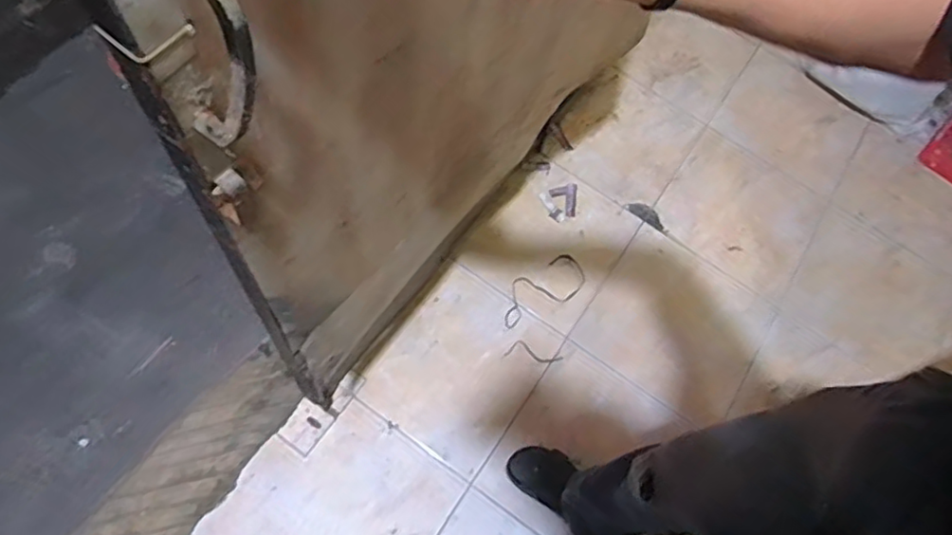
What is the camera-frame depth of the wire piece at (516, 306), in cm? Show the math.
Opposite edges: (503, 318), (584, 274)
Physical size parallel to the image plane ~ 22.8 cm
Size in pixels = sqrt((584 - 503)**2 + (318 - 274)**2) = 92 px
Focal length ~ 620 px
Distance = focal length * physical size / size in pixels = 620 * 22.8 / 92 = 153.7 cm
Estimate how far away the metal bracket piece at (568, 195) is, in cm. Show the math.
Opposite edges: (569, 183), (569, 217)
Physical size parallel to the image plane ~ 9.0 cm
Size in pixels = 217 - 183 = 34 px
Distance = focal length * physical size / size in pixels = 620 * 9.0 / 34 = 164.1 cm
